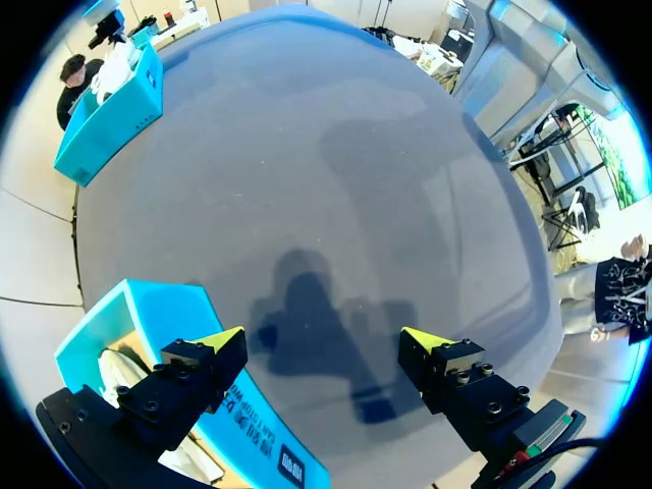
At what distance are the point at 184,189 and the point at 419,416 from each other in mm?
513

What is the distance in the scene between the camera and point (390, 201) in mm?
294

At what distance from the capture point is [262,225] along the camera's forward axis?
0.277 metres

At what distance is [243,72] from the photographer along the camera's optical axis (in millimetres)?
340

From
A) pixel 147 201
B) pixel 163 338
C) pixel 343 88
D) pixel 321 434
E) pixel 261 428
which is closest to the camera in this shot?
pixel 163 338

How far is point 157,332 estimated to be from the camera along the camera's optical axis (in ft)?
0.418

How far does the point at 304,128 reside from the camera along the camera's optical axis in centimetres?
31.1

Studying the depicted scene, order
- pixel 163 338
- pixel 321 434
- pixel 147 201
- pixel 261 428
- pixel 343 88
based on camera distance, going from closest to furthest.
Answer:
pixel 163 338, pixel 261 428, pixel 321 434, pixel 147 201, pixel 343 88

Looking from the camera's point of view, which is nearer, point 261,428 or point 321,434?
point 261,428

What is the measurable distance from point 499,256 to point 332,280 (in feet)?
1.003

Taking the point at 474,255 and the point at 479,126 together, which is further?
the point at 479,126

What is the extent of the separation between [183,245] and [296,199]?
7.04 inches

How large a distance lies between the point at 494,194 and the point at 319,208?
0.346 m

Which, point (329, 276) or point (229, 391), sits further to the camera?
point (329, 276)

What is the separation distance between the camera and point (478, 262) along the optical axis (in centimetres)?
28.6

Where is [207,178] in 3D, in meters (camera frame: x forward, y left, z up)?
(0.286, 0.181, 0.109)

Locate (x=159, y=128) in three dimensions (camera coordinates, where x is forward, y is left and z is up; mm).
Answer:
(304, 352, 258)

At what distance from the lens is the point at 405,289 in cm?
27.2

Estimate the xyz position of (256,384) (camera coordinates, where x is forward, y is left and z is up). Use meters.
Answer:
(0.237, 0.091, -0.181)

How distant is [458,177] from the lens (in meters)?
0.313

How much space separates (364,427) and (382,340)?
0.472 feet

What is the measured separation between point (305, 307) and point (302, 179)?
0.567 ft

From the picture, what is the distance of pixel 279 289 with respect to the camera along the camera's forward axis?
26.3cm
